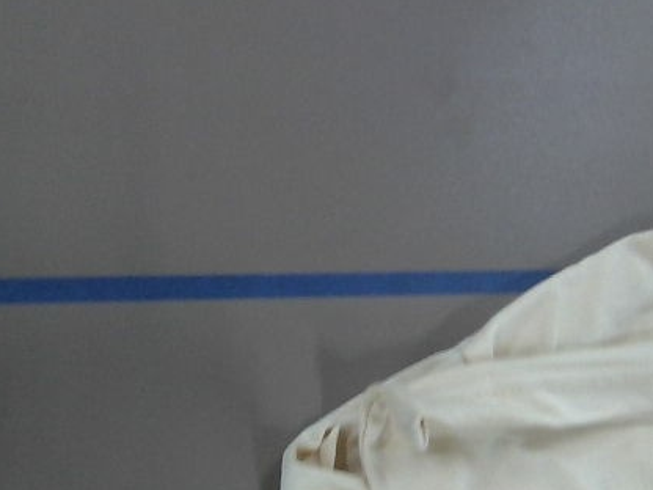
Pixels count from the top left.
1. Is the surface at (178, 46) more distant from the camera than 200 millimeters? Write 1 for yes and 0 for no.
1
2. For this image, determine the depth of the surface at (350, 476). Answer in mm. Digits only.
264
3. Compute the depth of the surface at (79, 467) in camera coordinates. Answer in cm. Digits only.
26.0
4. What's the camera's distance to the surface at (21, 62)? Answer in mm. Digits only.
301
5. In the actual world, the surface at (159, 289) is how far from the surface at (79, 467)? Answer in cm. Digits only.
7.0
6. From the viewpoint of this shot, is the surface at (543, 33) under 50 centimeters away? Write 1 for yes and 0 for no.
1
